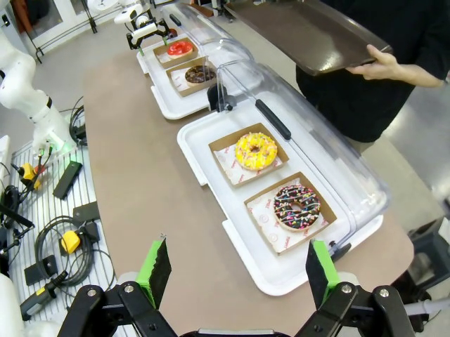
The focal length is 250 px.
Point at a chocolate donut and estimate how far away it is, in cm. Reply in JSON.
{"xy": [199, 74], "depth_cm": 74.3}
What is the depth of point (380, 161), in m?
1.545
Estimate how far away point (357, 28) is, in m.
0.427
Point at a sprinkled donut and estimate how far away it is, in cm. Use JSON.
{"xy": [296, 220], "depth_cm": 46.4}
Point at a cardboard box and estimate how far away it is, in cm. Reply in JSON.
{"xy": [238, 175], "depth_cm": 56.6}
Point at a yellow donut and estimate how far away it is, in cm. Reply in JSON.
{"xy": [256, 150], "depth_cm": 56.8}
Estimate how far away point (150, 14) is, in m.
0.670
